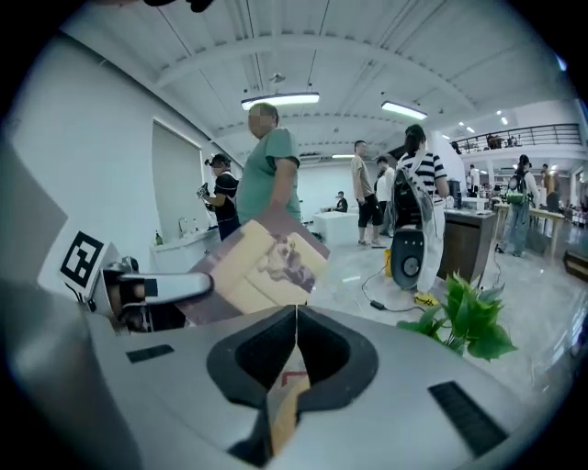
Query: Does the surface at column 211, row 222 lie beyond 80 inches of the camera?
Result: yep
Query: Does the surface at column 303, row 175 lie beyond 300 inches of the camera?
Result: nope
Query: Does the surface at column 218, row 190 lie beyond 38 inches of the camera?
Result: yep
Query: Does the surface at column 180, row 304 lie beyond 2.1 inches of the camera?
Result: yep
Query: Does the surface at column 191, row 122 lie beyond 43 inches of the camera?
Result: yep
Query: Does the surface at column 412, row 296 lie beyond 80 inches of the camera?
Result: nope
